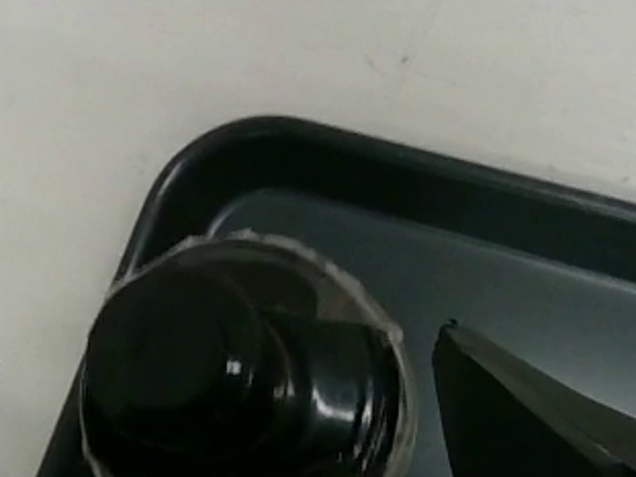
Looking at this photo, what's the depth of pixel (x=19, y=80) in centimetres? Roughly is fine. 28 centimetres
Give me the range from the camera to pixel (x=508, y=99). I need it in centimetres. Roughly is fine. 26 centimetres
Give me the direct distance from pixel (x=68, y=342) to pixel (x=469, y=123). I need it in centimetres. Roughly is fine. 15 centimetres
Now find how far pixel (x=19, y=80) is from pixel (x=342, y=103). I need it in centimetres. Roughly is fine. 12 centimetres
